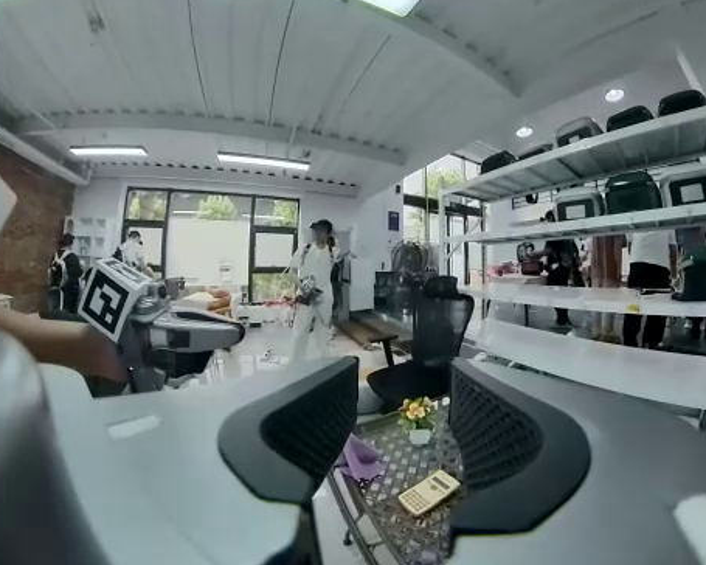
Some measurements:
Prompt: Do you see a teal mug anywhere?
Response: no

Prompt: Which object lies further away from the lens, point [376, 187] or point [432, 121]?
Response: Point [376, 187], by depth.

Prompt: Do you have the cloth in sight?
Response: yes

